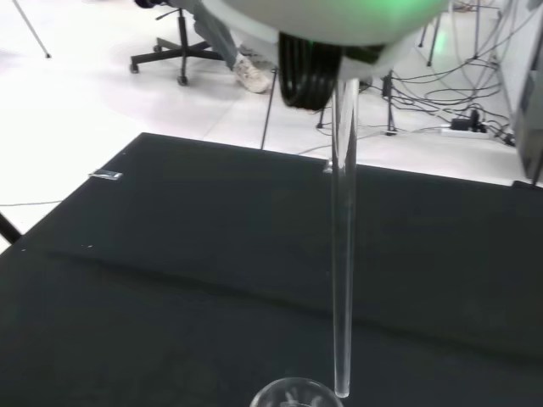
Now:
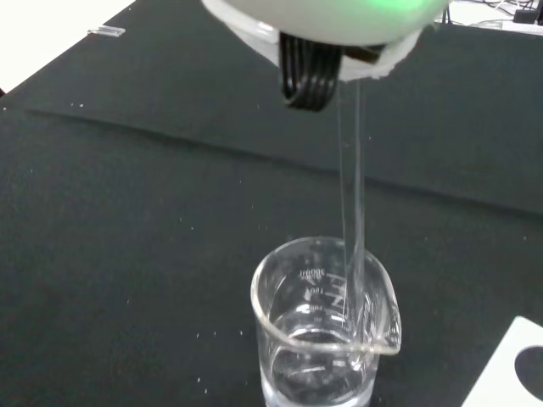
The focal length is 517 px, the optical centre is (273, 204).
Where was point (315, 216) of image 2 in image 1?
[288, 344]
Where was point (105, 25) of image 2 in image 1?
[103, 169]
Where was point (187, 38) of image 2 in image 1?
[175, 182]
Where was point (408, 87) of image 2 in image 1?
[356, 227]
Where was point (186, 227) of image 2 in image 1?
[184, 357]
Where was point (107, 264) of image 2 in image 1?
[122, 393]
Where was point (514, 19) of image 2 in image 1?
[451, 127]
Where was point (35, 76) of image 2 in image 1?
[47, 219]
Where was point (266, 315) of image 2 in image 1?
out of view
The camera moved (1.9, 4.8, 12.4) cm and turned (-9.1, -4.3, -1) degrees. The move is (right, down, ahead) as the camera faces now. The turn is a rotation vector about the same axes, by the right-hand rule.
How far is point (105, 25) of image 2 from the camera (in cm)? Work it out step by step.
Same point in image 1: (103, 169)
Lens distortion: small
Without the rotation = (103, 169) rotated by (9.1, 4.3, 1) degrees = (143, 84)
Disparity in y = 84 - 25 = 59 px
Pixels from centre = 84 - 204 = -120 px
Depth = (focal length × move down - pixels from centre × move ahead) / disparity = (517 × 4.8 - (-120) × 12.4) / 59 = (2481.6 - (-1488)) / 59 = 3969.6 / 59 = 67.3 cm
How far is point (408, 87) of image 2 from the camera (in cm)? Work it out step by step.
Same point in image 1: (356, 227)
Lens distortion: small
Without the rotation = (356, 227) rotated by (9.1, 4.3, 1) degrees = (397, 146)
Disparity in y = 146 - 87 = 59 px
Pixels from centre = 146 - 204 = -58 px
Depth = (focal length × move down - pixels from centre × move ahead) / disparity = (517 × 4.8 - (-58) × 12.4) / 59 = (2481.6 - (-719.2)) / 59 = 3200.8 / 59 = 54.3 cm
